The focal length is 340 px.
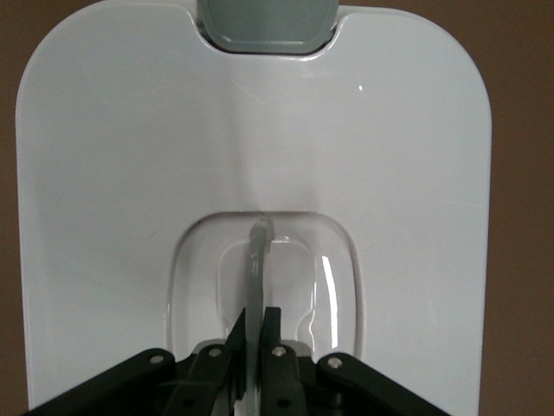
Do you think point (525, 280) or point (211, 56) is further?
point (525, 280)

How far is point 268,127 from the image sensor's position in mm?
160

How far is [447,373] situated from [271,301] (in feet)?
0.342

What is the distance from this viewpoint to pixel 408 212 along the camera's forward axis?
6.79 inches

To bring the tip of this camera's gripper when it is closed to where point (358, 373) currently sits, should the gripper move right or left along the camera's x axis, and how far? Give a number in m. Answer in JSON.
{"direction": "right", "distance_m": 0.035}

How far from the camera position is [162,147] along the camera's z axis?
157 millimetres

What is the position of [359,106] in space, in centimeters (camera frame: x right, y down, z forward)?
(3.9, -5.2, 16.5)

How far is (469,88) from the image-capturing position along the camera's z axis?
17.0cm

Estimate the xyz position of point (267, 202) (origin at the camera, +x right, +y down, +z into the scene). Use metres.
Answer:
(-0.006, -0.005, 0.163)

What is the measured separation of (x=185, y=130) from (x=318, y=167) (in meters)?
0.066

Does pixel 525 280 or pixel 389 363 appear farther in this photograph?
pixel 525 280

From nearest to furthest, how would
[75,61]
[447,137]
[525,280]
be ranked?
[75,61] → [447,137] → [525,280]

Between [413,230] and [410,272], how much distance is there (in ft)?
0.073

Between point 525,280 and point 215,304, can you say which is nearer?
point 215,304

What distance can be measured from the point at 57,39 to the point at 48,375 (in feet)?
0.513

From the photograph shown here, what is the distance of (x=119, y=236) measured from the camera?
0.159 metres

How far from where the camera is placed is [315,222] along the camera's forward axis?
0.170 metres

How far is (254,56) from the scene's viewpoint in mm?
155

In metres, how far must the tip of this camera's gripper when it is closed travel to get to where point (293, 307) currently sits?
0.024

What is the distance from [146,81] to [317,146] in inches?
3.33

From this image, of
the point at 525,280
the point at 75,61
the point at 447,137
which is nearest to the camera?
the point at 75,61

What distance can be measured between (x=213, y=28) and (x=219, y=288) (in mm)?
122

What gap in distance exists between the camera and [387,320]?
0.571 ft

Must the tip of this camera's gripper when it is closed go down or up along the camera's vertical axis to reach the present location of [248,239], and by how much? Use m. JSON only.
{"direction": "up", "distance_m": 0.049}

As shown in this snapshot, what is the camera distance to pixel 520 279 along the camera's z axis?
1.121 feet

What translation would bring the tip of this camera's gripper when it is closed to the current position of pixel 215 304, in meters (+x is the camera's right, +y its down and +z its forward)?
(-0.022, -0.016, 0.003)

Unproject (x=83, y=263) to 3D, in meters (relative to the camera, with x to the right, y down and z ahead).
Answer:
(-0.093, 0.024, 0.158)
